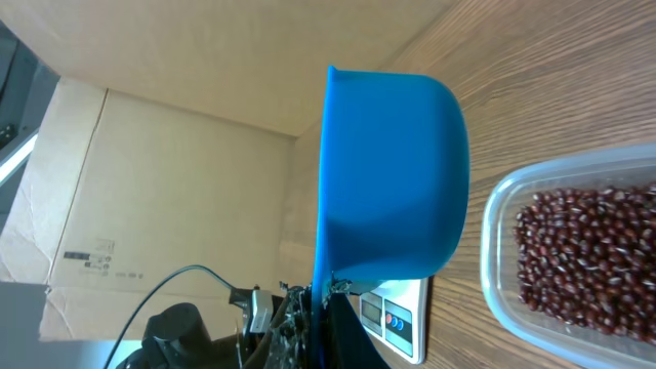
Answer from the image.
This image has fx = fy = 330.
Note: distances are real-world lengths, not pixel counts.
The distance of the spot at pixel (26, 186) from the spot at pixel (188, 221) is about 448 mm.
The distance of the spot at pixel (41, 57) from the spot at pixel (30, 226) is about 473 mm.
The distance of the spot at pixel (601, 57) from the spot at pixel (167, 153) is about 1123 mm.
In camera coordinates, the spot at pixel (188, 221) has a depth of 1126 mm.
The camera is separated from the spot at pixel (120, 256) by 1026 mm.
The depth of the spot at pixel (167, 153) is 1104 mm.
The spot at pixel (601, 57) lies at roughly 267 mm from the camera.
